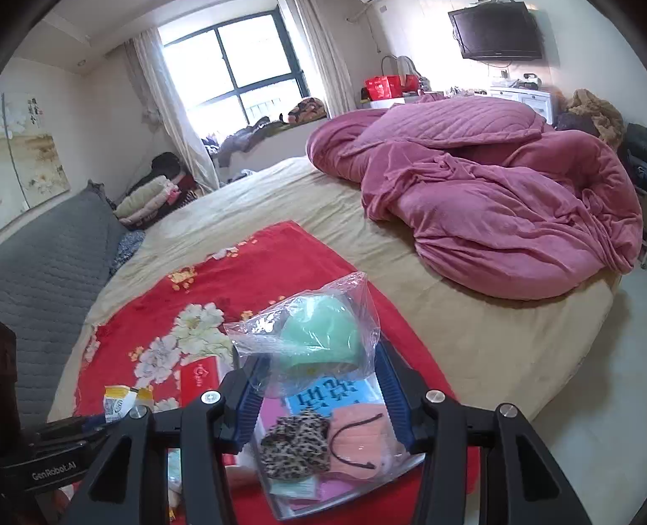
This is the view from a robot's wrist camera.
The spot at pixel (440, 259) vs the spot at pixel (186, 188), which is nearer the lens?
the spot at pixel (440, 259)
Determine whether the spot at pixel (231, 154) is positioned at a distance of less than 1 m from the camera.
no
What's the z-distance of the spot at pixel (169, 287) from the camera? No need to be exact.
0.7 m
